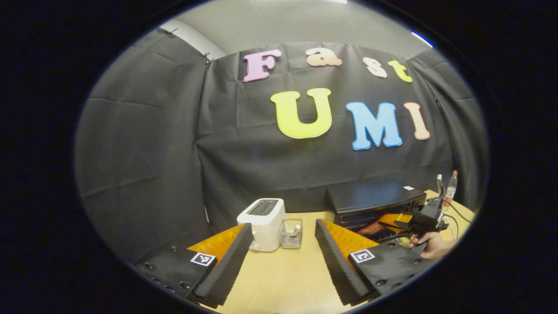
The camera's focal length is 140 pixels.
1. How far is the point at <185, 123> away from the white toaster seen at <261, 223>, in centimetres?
Roughly 70.3 centimetres.
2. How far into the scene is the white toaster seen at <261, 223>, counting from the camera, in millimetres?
Roughly 371 millimetres.
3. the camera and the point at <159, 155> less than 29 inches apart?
Yes.
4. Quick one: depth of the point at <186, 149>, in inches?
Roughly 24.4 inches.
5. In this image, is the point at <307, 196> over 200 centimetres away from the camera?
No.
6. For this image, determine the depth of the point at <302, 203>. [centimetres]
Roughly 72.2 centimetres.
